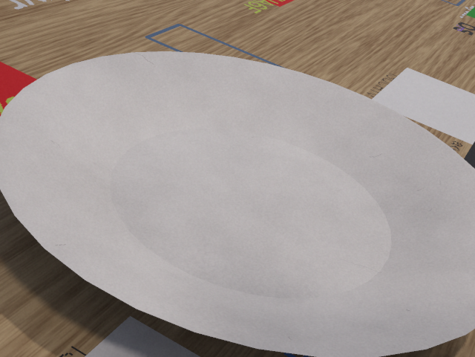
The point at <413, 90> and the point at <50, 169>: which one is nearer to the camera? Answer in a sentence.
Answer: I'd say the point at <50, 169>.
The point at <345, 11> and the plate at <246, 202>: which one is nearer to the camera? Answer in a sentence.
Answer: I'd say the plate at <246, 202>.
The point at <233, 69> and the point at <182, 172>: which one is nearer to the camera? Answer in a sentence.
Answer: I'd say the point at <182, 172>.
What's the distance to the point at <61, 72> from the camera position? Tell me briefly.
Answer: Depth: 29.0 centimetres.
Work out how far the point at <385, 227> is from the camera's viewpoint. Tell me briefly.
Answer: Somewhere near 27.8 centimetres.
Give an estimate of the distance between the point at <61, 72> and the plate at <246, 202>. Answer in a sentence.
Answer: I get 9.0 centimetres.
